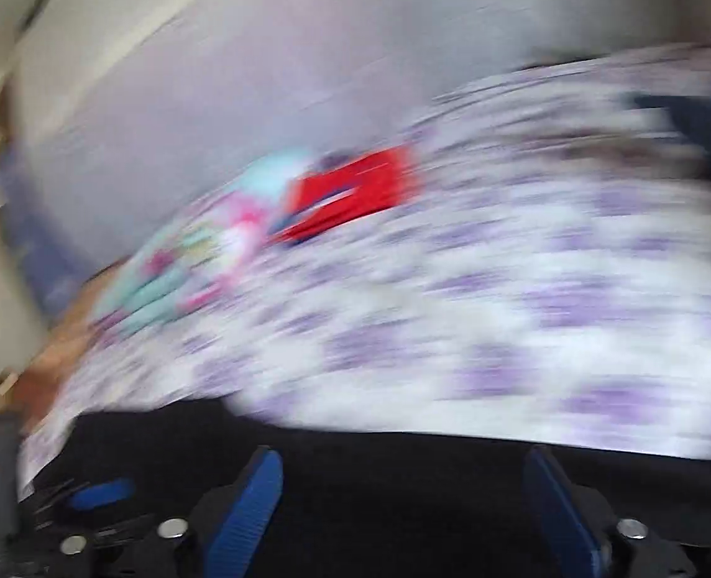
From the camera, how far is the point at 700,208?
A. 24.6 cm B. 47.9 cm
A

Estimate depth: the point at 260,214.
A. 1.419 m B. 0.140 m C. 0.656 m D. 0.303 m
C

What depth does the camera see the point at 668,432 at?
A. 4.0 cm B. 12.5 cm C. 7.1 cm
B

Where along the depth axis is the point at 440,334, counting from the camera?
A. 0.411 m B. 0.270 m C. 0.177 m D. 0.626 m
B

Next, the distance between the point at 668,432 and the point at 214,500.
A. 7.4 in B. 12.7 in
A

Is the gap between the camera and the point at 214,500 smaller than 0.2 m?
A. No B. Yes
B

